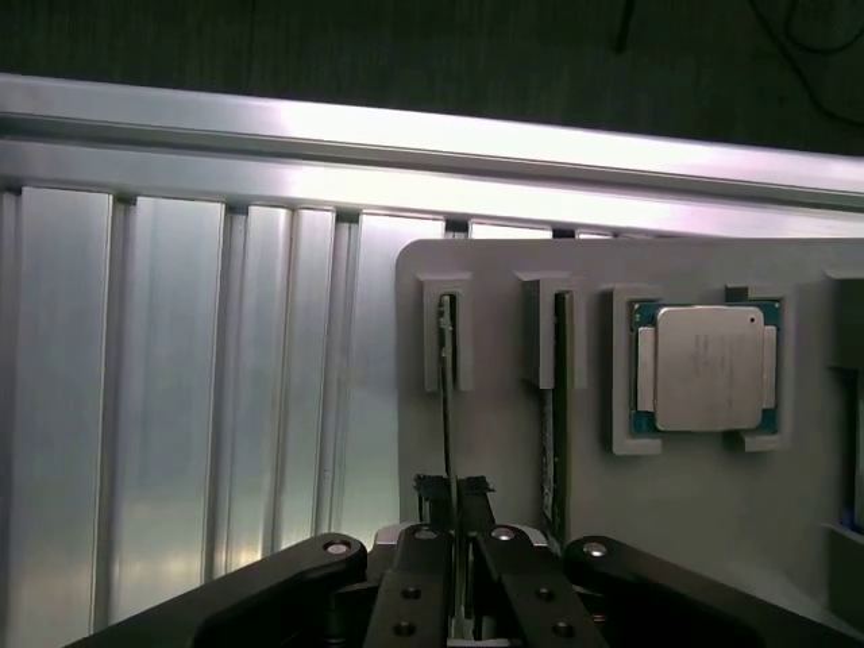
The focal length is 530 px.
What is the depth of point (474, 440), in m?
0.19
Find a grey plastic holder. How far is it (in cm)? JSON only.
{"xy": [736, 512], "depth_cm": 19.5}
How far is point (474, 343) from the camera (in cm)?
18.7
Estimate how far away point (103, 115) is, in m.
0.18
